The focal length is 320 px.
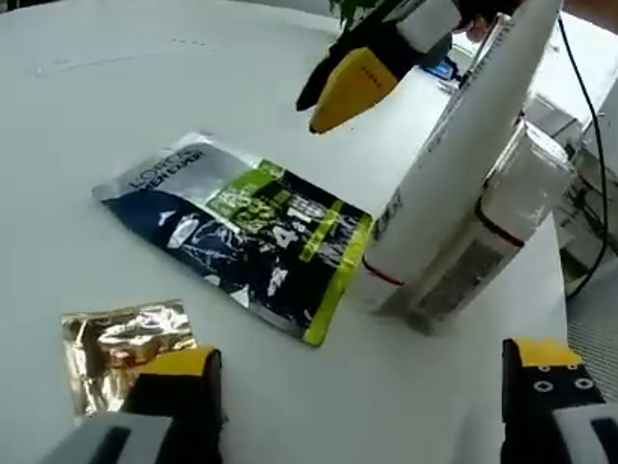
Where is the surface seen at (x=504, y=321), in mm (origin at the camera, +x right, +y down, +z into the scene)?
(140, 70, 196)

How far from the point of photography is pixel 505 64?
0.076 metres

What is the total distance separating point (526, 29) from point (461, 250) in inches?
3.85

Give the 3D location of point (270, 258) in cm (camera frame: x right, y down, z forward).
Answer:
(-2.2, 1.5, 17.7)

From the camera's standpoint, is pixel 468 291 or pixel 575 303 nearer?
pixel 468 291

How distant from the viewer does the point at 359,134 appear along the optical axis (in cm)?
34.5

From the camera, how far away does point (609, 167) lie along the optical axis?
1484mm

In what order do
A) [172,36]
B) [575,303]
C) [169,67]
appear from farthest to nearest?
[172,36] → [169,67] → [575,303]

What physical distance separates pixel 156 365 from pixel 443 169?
124 mm

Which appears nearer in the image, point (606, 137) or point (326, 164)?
point (326, 164)

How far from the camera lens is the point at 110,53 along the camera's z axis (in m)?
0.309

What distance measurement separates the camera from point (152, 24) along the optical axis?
43.7cm

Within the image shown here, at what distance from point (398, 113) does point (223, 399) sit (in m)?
0.461

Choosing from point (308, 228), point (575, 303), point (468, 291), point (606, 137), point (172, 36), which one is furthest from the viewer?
point (606, 137)

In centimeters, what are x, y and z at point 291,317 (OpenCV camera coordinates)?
(-0.9, 4.2, 15.6)

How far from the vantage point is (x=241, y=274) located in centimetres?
16.4

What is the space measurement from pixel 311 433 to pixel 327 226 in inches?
5.12

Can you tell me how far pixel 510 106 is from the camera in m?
0.083

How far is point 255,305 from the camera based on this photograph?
0.155 m

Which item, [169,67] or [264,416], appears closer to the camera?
[264,416]

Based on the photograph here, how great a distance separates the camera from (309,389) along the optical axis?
13.2cm

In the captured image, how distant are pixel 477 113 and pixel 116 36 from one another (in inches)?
20.26

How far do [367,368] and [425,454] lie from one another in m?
0.055
